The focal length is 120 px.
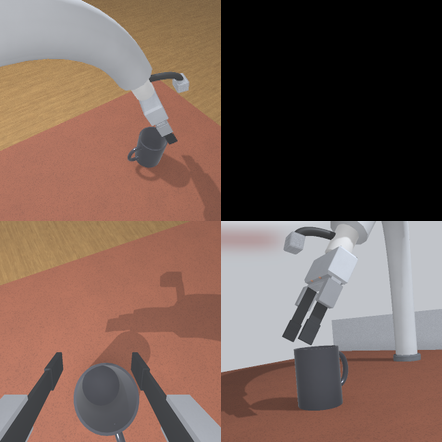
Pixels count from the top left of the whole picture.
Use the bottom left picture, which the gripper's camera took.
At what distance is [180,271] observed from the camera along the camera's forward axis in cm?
33.5

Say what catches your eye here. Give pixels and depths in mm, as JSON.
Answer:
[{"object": "mug", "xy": [106, 399], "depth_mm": 223}]

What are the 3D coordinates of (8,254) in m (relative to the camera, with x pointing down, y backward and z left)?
(-0.778, -1.118, 1.024)

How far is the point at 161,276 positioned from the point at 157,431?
331mm

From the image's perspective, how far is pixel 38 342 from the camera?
0.767 feet

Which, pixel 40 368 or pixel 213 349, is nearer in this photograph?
pixel 40 368

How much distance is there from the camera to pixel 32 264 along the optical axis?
1.124 meters

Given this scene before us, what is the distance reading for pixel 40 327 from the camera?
242 millimetres

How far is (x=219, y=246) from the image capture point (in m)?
0.378

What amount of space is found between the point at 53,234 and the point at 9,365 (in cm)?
158.9

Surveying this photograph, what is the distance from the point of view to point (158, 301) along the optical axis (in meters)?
0.301

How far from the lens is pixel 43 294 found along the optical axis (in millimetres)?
263

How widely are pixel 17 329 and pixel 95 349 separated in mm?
167

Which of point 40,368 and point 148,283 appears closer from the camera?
point 40,368

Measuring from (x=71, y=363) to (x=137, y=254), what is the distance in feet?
1.038

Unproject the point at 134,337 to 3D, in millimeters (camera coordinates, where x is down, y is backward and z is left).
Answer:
(12, -268, -49)

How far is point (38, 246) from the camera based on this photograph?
1.190m
